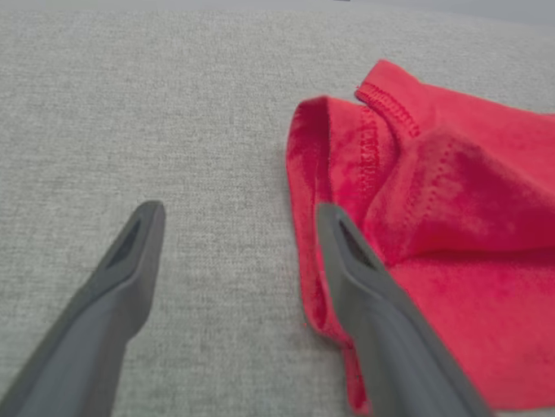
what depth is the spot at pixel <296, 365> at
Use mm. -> 119 mm
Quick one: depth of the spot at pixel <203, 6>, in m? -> 0.280 m
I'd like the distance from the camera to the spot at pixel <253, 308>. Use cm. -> 12.7 cm
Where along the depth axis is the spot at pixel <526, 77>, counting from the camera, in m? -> 0.256 m
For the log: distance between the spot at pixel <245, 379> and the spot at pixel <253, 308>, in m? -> 0.021 m
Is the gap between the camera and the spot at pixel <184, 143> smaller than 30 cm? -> Yep
